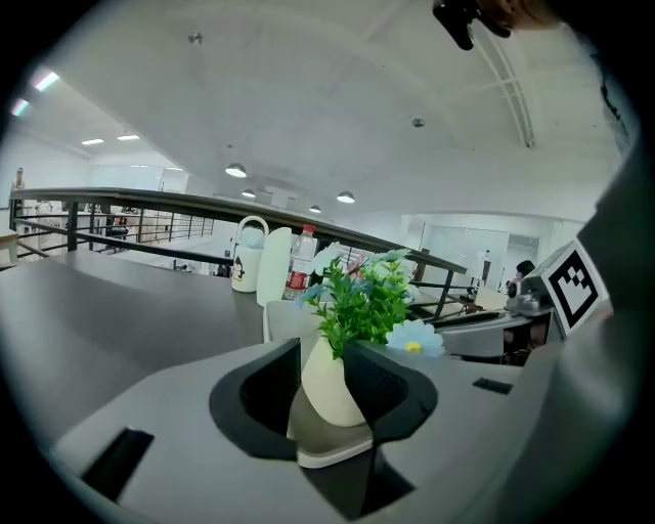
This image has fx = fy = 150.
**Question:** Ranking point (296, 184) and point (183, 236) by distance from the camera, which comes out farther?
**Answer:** point (296, 184)

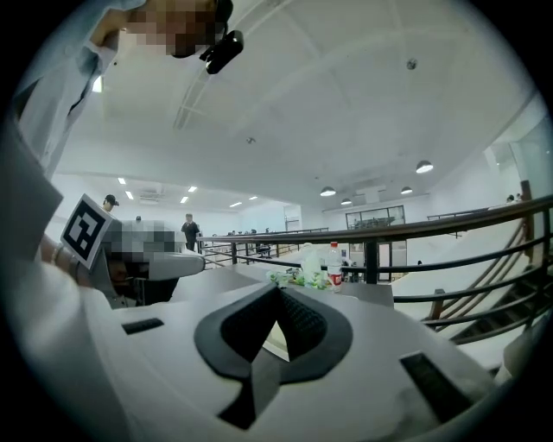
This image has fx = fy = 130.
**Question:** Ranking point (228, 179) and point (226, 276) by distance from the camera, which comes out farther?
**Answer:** point (228, 179)

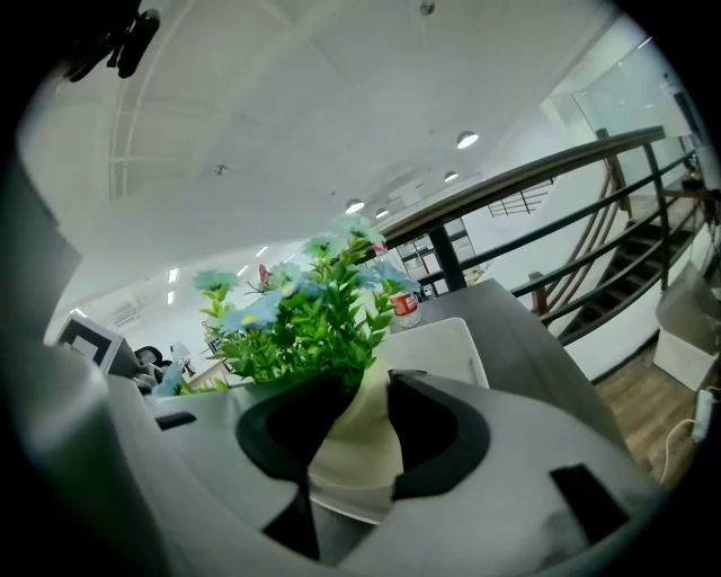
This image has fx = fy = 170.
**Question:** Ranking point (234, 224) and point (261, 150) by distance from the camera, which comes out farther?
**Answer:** point (234, 224)

